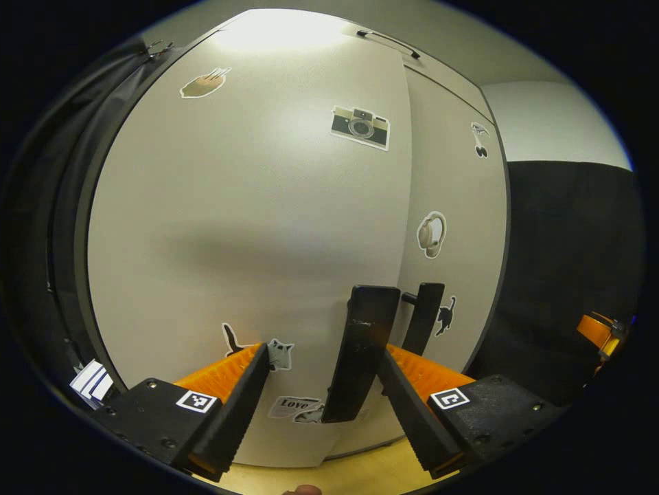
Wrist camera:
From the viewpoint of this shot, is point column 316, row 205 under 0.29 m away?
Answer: yes
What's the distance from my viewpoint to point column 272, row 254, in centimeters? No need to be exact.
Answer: Close to 14 cm.
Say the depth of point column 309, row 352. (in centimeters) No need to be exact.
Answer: I'd say 16 cm.
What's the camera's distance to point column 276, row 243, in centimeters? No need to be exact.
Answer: Approximately 14 cm.
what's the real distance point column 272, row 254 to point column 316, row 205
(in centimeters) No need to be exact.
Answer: I'd say 5 cm.
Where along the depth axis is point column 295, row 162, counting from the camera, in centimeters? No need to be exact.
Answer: Depth: 14 cm.
